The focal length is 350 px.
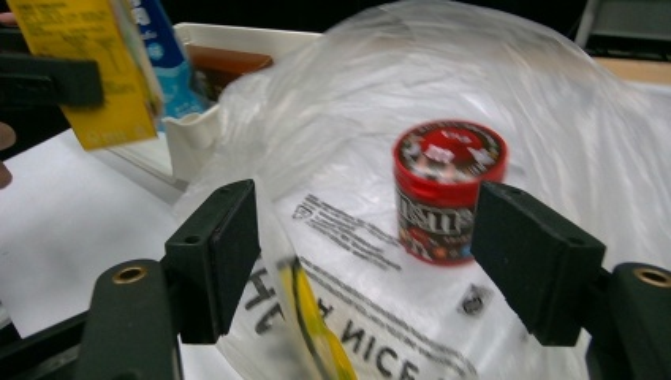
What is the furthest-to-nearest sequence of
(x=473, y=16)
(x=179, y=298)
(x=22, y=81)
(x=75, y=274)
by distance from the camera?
(x=75, y=274) → (x=473, y=16) → (x=22, y=81) → (x=179, y=298)

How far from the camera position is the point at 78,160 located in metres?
0.42

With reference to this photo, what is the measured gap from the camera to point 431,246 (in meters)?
0.21

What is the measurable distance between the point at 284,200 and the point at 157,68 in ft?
0.70

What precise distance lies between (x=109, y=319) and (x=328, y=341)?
0.355ft

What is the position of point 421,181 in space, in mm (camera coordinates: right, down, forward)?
(47, -5, 187)

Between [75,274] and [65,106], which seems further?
[75,274]

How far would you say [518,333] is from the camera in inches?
7.32

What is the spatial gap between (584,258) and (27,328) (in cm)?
34.3

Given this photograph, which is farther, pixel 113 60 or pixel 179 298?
pixel 113 60

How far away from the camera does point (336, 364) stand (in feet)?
0.47

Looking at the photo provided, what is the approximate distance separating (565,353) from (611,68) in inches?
15.29

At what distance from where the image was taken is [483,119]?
0.29 meters

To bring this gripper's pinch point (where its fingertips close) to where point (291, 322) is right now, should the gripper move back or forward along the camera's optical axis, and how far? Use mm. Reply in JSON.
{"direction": "forward", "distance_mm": 62}

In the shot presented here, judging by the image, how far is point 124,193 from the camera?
0.35 m

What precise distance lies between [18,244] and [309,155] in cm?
28.9

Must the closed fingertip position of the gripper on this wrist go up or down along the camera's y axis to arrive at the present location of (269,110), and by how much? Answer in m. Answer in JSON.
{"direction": "up", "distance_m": 0.063}

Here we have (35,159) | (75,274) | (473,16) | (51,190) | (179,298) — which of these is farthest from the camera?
(35,159)

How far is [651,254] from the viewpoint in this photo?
16.2 cm

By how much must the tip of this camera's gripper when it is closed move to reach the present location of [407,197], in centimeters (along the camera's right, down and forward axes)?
(3.4, -0.2, 9.0)

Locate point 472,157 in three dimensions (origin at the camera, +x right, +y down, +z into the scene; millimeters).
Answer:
(77, -18, 191)

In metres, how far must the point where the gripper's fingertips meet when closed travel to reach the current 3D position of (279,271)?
0.10

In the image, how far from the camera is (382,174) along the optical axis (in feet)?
1.00

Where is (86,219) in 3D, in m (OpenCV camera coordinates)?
(-0.243, 0.029, 0.334)

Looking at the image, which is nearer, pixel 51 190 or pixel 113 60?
pixel 113 60

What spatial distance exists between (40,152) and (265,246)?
0.43 metres

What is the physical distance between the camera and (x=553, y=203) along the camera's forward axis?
0.650 ft
